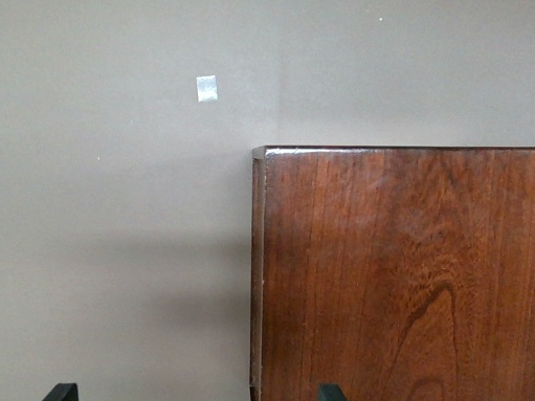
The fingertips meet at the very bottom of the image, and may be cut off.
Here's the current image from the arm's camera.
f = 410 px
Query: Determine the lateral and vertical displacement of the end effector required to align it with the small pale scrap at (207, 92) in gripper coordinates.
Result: Left 0.011 metres, up 0.220 metres.
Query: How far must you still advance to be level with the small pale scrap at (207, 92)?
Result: Roughly 0.375 metres.
